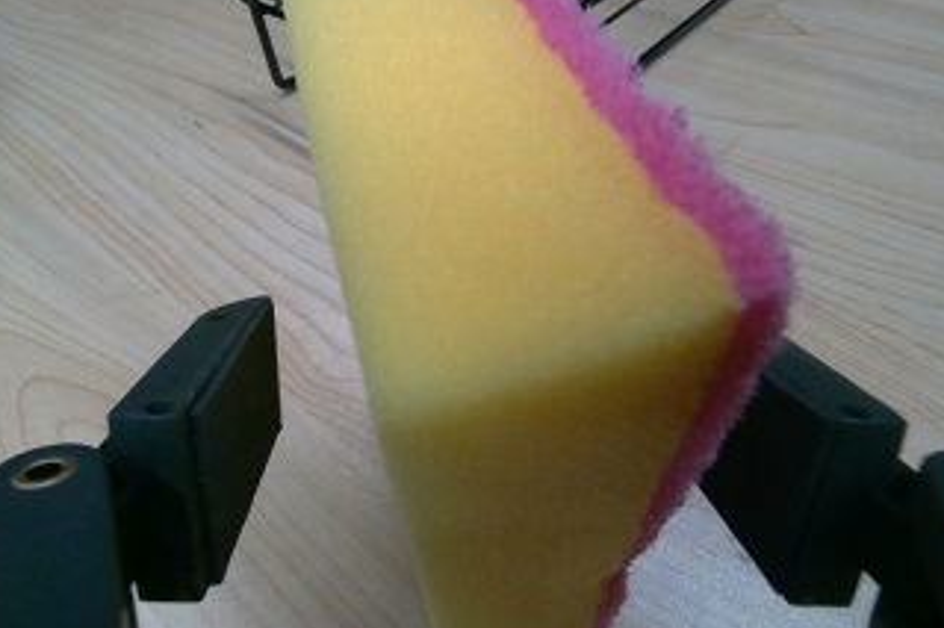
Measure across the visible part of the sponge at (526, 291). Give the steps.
Real span ≈ 3.0 cm
Endpoints: (356, 334), (777, 229)
Span in pixels = √((777 - 356)² + (334 - 229)²) = 434 px
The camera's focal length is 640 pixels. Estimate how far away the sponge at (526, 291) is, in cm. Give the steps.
Distance = focal length × real span / span in pixels = 640 × 3.0 / 434 = 4.4 cm
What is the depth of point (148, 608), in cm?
13.9
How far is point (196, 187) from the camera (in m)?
0.231
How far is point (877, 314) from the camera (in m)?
0.169
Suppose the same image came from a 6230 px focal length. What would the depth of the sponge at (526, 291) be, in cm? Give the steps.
Distance = focal length × real span / span in pixels = 6230 × 3.0 / 434 = 43.1 cm
